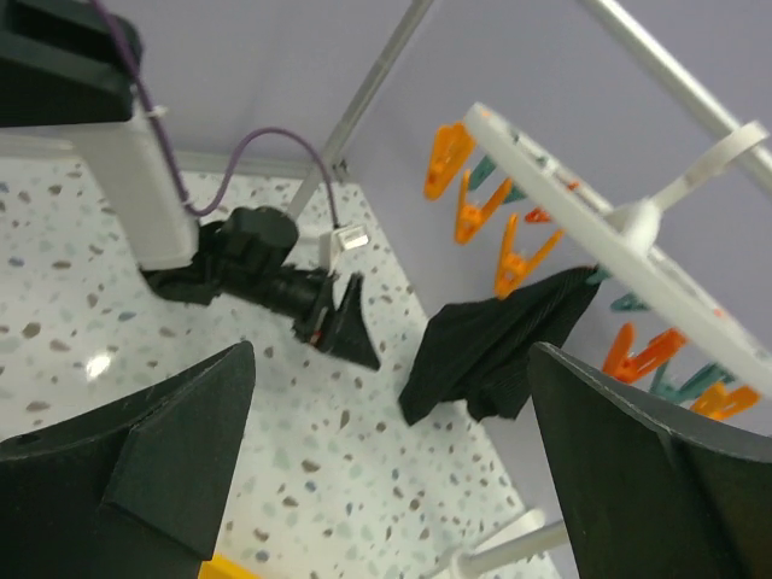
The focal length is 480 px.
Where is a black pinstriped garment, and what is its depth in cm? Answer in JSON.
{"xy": [473, 352], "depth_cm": 66.9}
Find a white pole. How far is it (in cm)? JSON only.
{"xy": [647, 51], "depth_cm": 37.7}
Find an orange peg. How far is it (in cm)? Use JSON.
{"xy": [454, 145], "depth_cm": 37.7}
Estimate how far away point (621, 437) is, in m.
0.089
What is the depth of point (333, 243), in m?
0.564
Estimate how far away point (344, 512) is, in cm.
61.9
